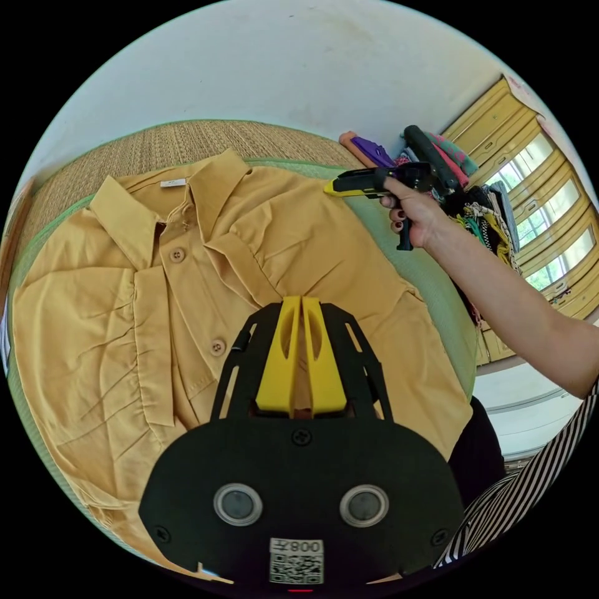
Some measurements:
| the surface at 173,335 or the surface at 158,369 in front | the surface at 158,369 |
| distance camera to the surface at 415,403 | 25.6 cm |
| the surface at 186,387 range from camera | 13.9 cm |
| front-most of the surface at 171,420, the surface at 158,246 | the surface at 171,420 |
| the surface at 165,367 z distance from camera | 13.4 cm |
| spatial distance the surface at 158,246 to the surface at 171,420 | 19.8 cm |
